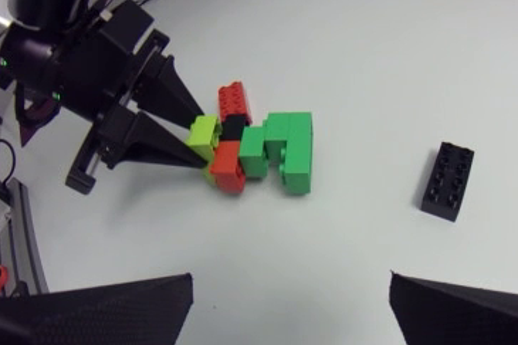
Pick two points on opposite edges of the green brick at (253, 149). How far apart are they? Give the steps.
Real size ≈ 4.6 cm
Endpoints: (253, 127), (253, 178)
Apparent size = 178 - 127 = 51 px
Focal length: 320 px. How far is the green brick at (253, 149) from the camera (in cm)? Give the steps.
Distance from the camera = focal length · real size / apparent size = 320 · 4.6 / 51 = 28.9 cm
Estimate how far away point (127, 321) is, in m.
0.069
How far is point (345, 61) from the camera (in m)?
0.373
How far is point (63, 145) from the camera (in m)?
0.474
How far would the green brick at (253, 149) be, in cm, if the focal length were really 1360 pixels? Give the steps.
Distance from the camera = focal length · real size / apparent size = 1360 · 4.6 / 51 = 122.7 cm
